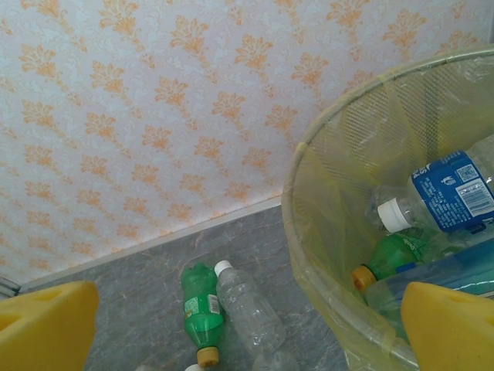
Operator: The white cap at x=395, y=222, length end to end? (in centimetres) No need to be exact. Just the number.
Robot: 3
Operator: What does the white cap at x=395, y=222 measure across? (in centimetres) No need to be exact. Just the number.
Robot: 2
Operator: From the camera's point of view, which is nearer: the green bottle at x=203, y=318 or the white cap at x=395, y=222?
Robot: white cap
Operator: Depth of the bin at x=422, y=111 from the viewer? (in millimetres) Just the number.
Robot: 298
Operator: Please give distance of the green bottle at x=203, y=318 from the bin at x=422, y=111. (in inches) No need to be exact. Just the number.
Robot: 16
